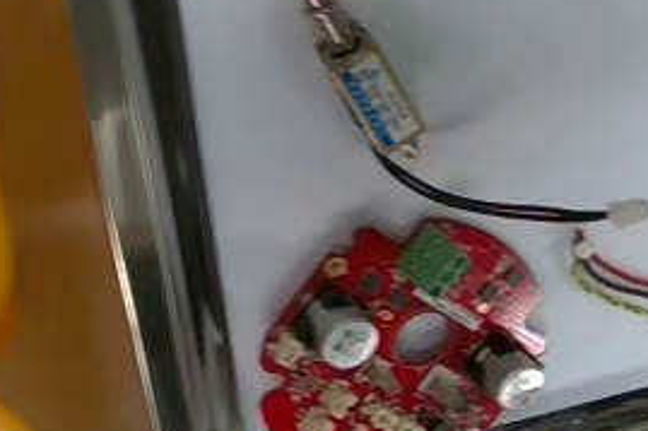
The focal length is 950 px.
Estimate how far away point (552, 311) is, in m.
0.297
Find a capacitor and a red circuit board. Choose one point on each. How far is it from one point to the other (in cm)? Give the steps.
Capacitor: pixel (502, 369), depth ≈ 27.7 cm
Red circuit board: pixel (386, 417), depth ≈ 28.0 cm
Offset in the image plane ≈ 3.7 cm
Depth offset = 28.0 − 27.7 = 0.3 cm
Straight-line distance = √(offset in the image plane² + depth offset²) = √(3.7² + 0.3²) = 3.7 cm
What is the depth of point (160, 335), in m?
0.238
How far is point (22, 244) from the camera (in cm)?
25.1
